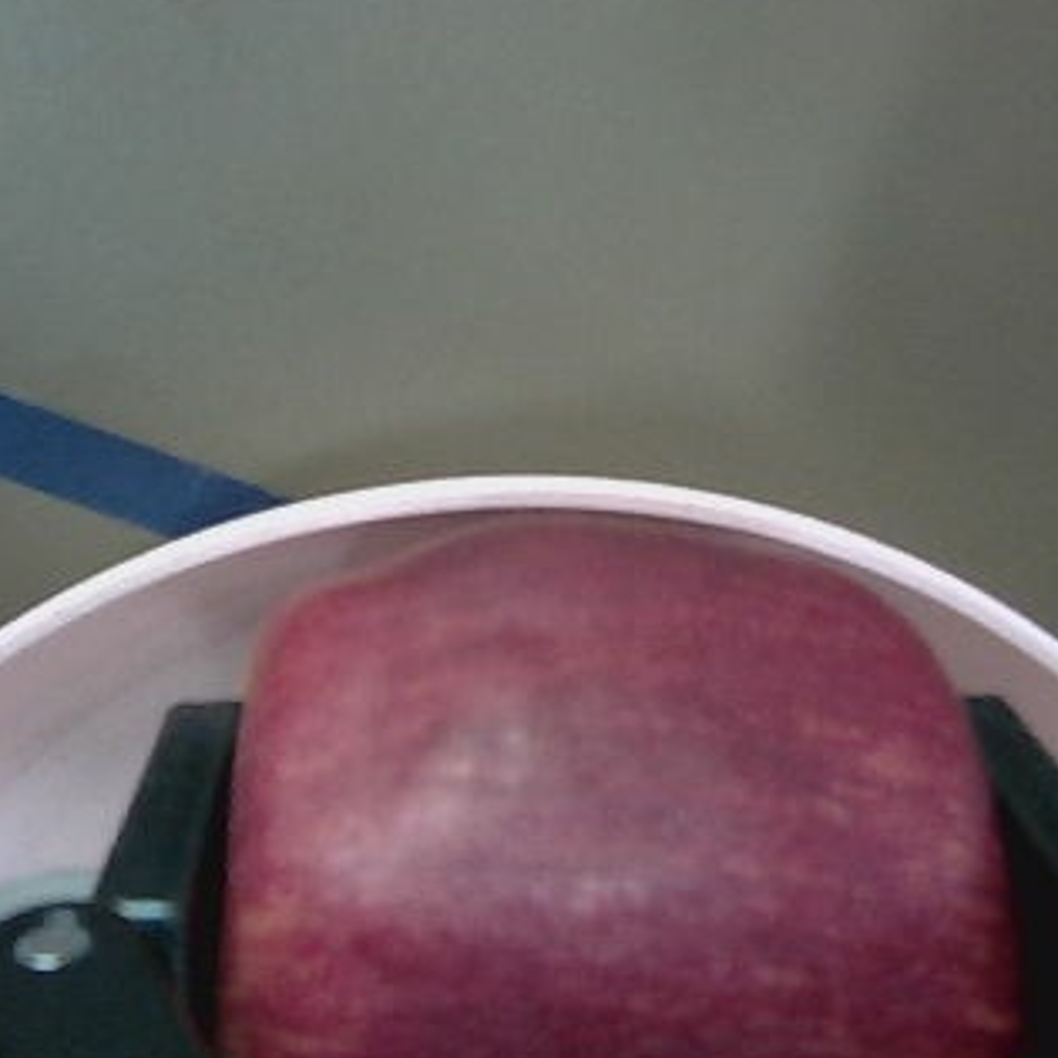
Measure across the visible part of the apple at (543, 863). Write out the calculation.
True span ≈ 5.8 cm
Endpoints: (230, 863), (1002, 863)
Span in the image = 1002 - 230 = 772 px
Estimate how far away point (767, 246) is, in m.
0.172
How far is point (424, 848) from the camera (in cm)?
10.9
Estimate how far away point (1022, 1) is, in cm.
16.8
